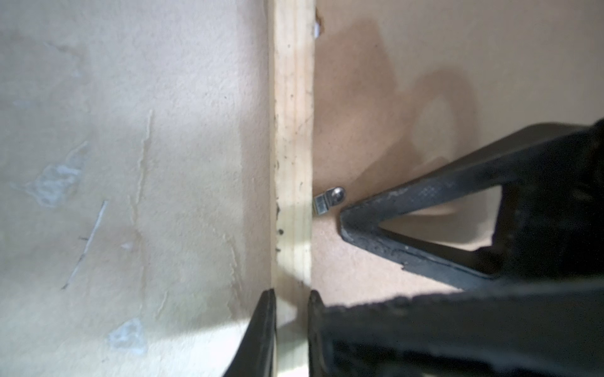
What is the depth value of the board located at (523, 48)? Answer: around 11.1 centimeters
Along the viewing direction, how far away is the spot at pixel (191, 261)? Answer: around 9.7 centimeters
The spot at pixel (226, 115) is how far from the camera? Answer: around 9.0 centimeters
